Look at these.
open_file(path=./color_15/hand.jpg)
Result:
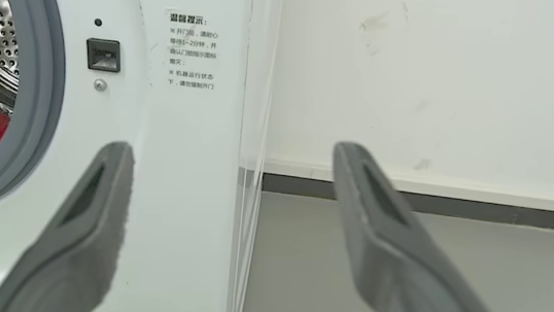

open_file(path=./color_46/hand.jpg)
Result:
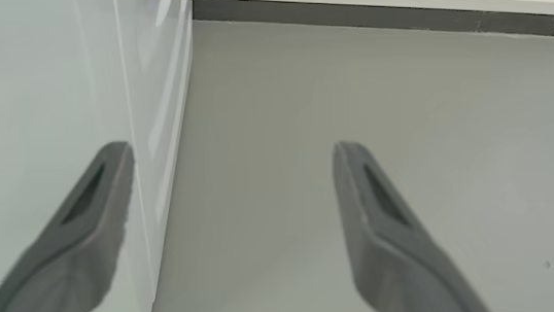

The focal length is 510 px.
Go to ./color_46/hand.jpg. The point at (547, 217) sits 652 mm from the camera.
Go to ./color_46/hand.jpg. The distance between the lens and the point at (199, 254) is 569 mm.
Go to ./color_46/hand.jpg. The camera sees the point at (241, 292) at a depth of 543 mm.
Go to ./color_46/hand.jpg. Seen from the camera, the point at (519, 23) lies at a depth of 895 mm.
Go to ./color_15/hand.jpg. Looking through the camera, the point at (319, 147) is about 999 mm away.
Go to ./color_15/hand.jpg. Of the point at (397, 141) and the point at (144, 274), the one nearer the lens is the point at (144, 274).
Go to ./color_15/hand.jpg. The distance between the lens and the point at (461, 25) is 861 mm.
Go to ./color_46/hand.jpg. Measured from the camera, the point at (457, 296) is 78 mm away.
